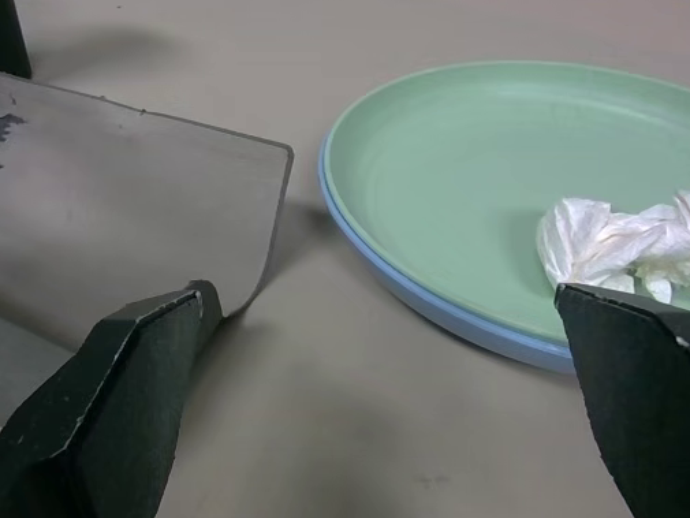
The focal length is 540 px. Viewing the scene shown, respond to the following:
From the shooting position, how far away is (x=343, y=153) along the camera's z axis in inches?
8.58

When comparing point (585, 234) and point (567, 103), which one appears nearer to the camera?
point (585, 234)

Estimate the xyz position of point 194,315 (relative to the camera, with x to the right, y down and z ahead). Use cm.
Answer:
(-2.8, 1.0, 10.0)

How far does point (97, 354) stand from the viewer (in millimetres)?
69

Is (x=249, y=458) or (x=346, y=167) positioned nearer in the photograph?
(x=249, y=458)

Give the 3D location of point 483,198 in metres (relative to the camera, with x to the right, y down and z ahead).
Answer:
(0.058, -0.026, 0.233)

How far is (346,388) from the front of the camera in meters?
0.162

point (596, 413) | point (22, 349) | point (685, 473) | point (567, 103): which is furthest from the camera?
point (567, 103)

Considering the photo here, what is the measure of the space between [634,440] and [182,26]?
0.387 metres

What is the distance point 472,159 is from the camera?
0.825ft

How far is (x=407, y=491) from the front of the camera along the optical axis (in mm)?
142

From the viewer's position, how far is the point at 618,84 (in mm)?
270

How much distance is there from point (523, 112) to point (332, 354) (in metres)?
0.178

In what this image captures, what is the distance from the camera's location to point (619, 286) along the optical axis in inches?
7.31

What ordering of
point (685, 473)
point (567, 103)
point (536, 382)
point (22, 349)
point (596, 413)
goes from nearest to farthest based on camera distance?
point (685, 473) → point (596, 413) → point (22, 349) → point (536, 382) → point (567, 103)

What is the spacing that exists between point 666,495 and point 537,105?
24.0 cm

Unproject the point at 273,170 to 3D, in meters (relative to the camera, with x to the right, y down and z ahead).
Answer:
(-0.023, -0.029, 0.176)

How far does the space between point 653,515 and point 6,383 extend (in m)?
0.132

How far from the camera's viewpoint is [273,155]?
0.571 feet

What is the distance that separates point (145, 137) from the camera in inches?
7.38

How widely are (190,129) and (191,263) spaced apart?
0.154ft

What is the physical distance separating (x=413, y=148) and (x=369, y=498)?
0.516ft

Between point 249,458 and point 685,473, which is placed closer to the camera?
point 685,473
